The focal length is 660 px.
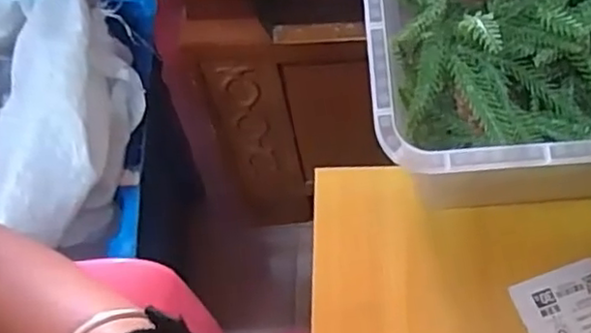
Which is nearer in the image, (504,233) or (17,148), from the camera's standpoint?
(504,233)

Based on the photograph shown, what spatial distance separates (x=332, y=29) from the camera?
641 millimetres

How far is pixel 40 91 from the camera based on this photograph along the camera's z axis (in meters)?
0.648

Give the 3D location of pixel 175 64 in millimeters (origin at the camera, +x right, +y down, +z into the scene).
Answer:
(-141, -124, 854)

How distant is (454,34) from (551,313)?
17.3 centimetres

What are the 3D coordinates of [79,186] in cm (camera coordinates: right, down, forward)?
(-18.6, 1.9, 62.7)

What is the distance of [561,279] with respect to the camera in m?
0.377

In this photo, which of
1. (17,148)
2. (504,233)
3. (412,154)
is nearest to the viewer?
(412,154)

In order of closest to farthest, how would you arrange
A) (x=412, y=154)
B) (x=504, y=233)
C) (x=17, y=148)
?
1. (x=412, y=154)
2. (x=504, y=233)
3. (x=17, y=148)

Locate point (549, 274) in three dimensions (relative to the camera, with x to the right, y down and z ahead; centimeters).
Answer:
(15.6, 6.6, 37.9)

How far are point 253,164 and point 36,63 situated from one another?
0.269m

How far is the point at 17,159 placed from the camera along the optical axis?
61.9 cm

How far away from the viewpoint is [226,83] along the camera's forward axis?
71.8cm

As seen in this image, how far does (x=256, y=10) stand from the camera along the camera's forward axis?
67.7cm

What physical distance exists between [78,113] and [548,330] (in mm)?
456

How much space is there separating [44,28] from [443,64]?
18.56 inches

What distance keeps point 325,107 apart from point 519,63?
408mm

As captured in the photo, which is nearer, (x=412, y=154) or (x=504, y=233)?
(x=412, y=154)

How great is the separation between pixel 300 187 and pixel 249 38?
0.253m

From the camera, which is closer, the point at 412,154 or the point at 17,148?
the point at 412,154

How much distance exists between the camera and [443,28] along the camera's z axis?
0.349 metres

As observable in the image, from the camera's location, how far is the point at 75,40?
66.5cm

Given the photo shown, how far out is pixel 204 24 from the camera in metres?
0.654
